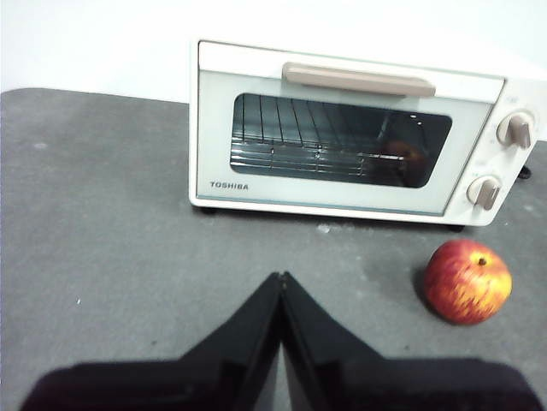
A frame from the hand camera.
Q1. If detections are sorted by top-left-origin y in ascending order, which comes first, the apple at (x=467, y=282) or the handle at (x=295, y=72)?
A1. the handle

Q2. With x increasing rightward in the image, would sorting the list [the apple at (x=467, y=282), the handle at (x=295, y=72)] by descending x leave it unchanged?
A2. yes

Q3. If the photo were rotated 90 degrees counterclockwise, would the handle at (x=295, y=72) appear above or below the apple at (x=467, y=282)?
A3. below

